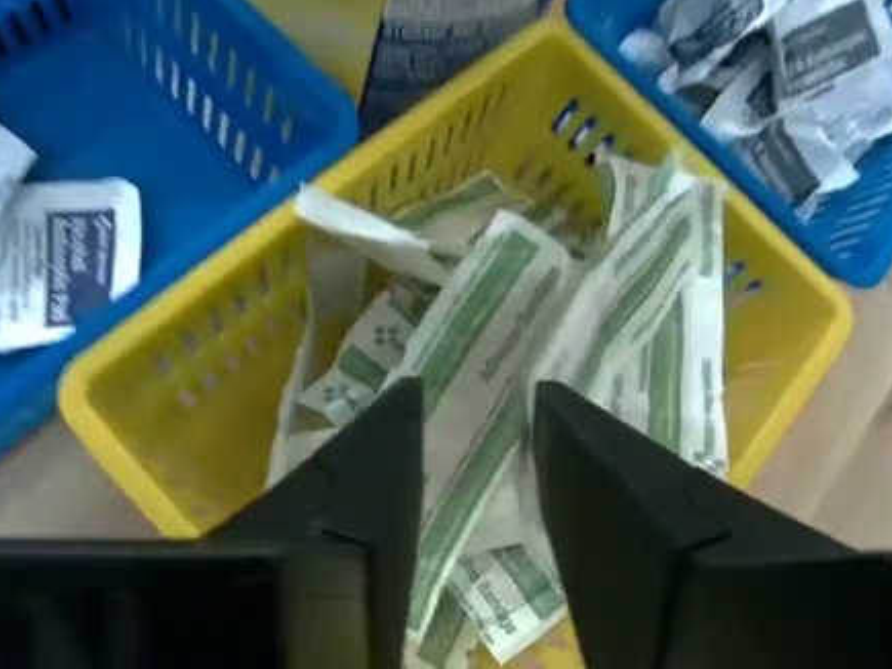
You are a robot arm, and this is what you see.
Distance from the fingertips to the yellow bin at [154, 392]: 80 millimetres.
